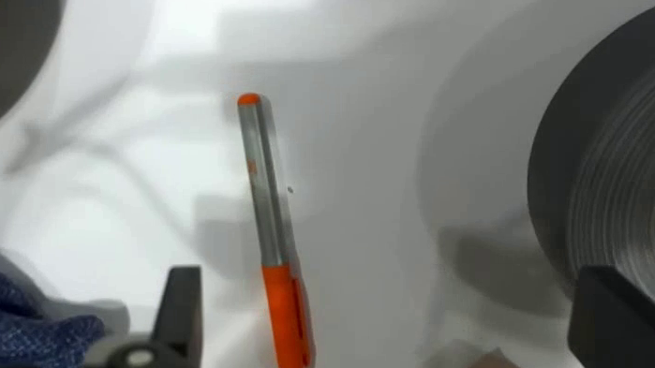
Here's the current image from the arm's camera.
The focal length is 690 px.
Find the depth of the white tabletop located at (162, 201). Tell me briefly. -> Roughly 31.2 cm from the viewpoint.
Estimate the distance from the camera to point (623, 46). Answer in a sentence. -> Point (623, 46) sits about 28.2 cm away.
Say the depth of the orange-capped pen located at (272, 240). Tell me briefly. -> Approximately 31.4 cm.
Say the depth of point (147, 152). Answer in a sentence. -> That's 30.4 cm.
